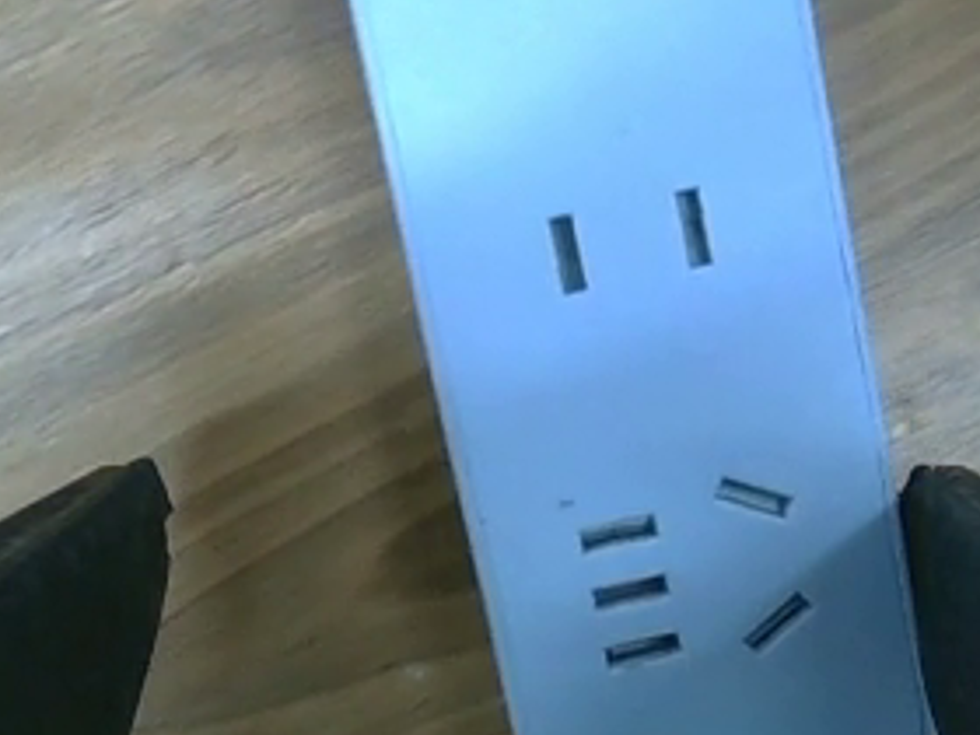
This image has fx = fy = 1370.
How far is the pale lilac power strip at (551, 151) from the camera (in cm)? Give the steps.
True size ≈ 4.2 cm
Edge pixels: (390, 186), (825, 92)
Size in pixels = sqrt((825 - 390)^2 + (186 - 92)^2) = 445 px
Distance = focal length * true size / size in pixels = 1370 * 4.2 / 445 = 12.9 cm
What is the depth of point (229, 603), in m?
0.163
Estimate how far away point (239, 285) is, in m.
0.158
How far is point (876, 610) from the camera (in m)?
0.138
